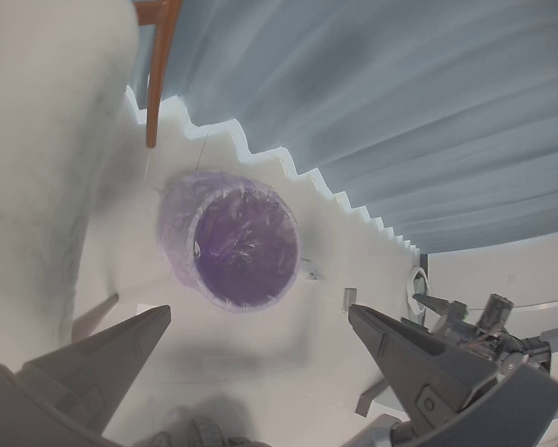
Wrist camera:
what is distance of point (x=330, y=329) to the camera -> 78.8 centimetres
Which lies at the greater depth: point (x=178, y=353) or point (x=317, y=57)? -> point (x=178, y=353)
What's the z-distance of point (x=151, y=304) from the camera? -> 39.1 centimetres
